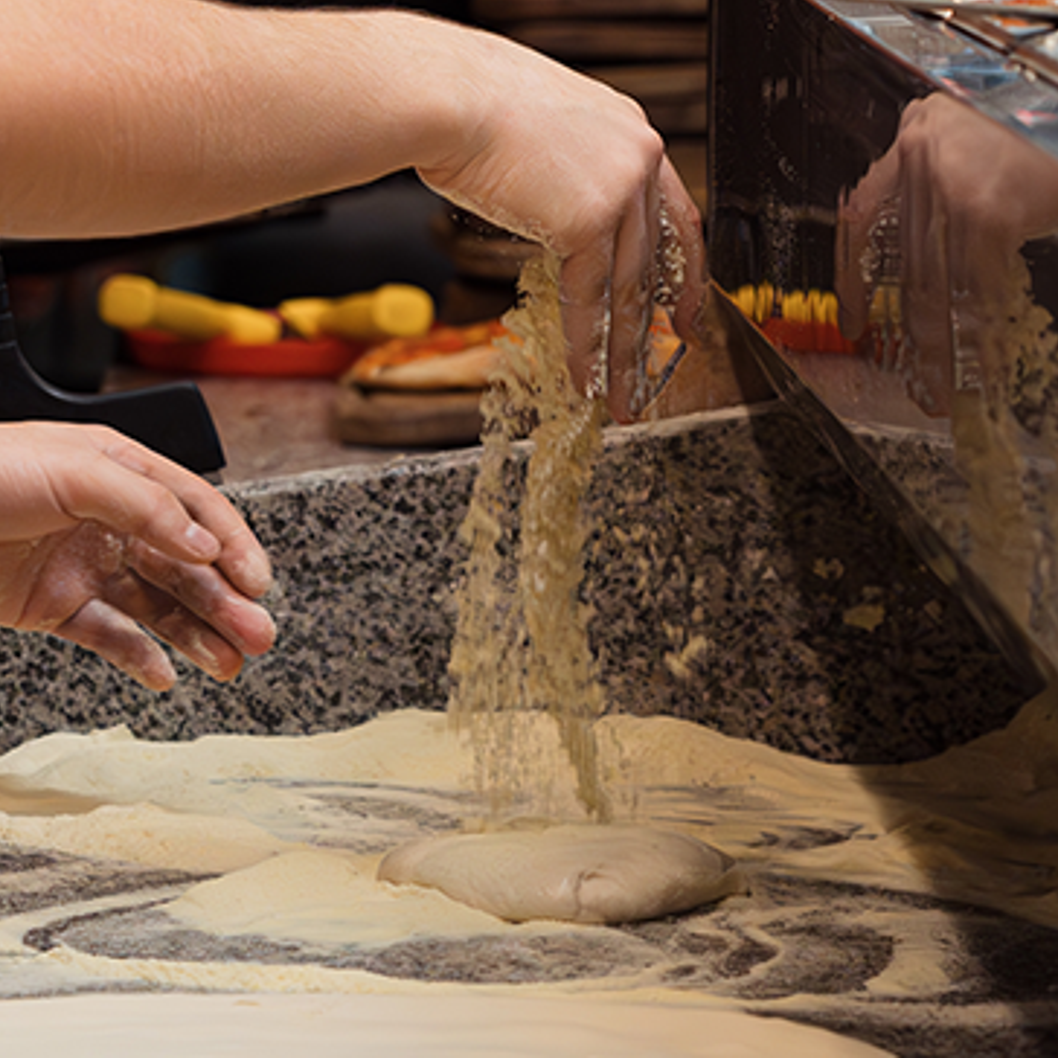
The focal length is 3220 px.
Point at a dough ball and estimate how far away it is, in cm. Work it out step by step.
Pixel: (568, 873)
Edges: (382, 867), (739, 876)
Size in pixels = √((739 − 382)² + (876 − 867)²) = 357 px
Actual size ≈ 11.7 cm
Depth = focal length × actual size / size in pixels = 3220 × 11.7 / 357 = 105.5 cm
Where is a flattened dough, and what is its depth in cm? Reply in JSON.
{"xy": [318, 1027], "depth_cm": 95.2}
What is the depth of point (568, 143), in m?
0.957
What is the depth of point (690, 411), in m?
1.214
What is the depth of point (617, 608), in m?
1.203
